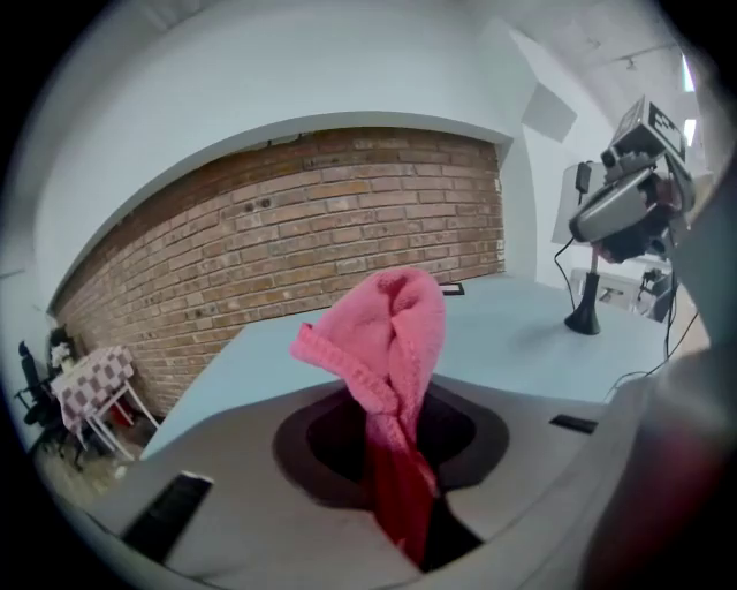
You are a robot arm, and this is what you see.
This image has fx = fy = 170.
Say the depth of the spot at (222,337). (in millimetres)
I'd estimate 629 mm.
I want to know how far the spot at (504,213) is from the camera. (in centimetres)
The camera is 71.9 cm from the spot at (504,213).
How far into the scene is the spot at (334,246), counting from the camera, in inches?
It's about 25.1 in away.
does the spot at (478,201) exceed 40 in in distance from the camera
No
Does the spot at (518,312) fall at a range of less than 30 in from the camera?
Yes
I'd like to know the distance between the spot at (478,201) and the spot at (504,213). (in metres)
Roughly 0.177 m.
